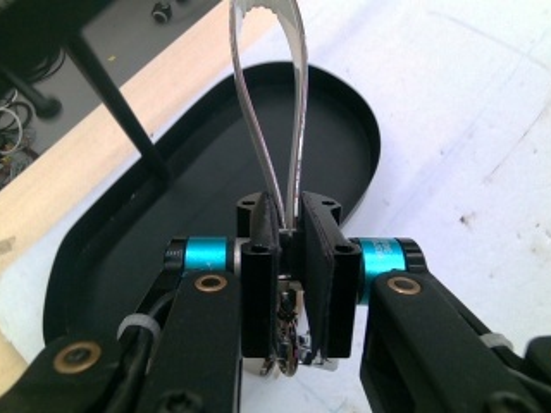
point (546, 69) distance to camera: 13.3 inches
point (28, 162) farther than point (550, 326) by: 31.3 inches
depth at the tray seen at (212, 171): 12.3 inches
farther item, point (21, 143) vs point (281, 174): point (21, 143)
